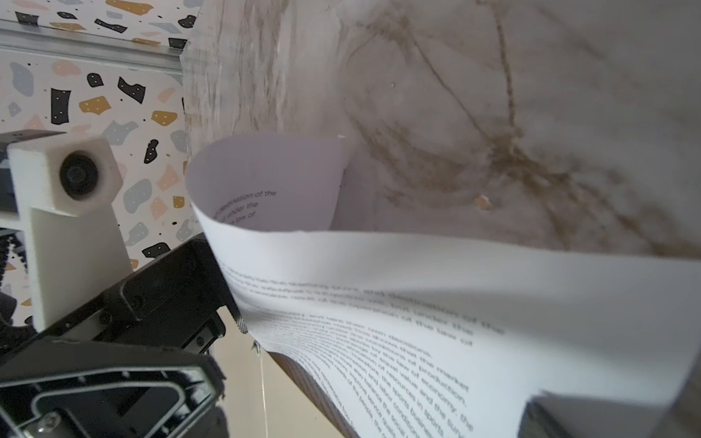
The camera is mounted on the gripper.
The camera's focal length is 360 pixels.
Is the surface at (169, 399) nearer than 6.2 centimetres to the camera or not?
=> No
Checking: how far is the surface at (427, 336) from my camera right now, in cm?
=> 11.6
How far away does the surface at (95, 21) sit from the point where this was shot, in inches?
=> 21.9
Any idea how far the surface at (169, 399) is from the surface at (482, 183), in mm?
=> 133
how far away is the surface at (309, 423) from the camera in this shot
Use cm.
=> 21.9
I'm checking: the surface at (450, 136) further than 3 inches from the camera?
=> Yes
